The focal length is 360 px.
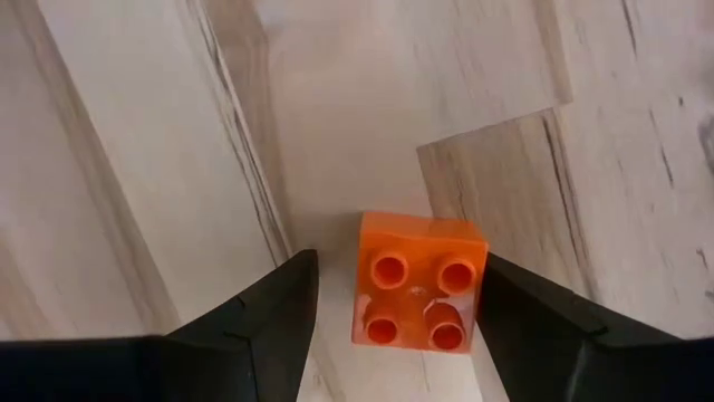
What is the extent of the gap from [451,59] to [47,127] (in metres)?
0.103

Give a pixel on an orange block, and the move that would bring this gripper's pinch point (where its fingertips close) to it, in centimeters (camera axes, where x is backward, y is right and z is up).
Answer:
(417,283), offset (2.6, 0.2, 0.0)

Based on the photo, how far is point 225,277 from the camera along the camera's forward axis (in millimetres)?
100

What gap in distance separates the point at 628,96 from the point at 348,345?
96mm

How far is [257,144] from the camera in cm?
9.1

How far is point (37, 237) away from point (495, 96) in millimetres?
127

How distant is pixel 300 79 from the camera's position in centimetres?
8.7

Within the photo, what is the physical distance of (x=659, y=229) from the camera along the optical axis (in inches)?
3.63

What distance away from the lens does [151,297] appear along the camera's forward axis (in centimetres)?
10.2

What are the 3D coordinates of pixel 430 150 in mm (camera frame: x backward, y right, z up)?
(-90, 16, 13)

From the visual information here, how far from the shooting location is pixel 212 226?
0.096 m

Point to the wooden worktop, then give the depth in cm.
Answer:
[135,145], 9.2 cm

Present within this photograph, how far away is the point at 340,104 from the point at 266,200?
0.031 m

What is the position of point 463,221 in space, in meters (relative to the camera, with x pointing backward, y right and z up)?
(-0.093, 0.026, -0.005)

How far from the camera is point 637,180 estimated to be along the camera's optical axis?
0.089 meters

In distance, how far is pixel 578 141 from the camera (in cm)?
8.8
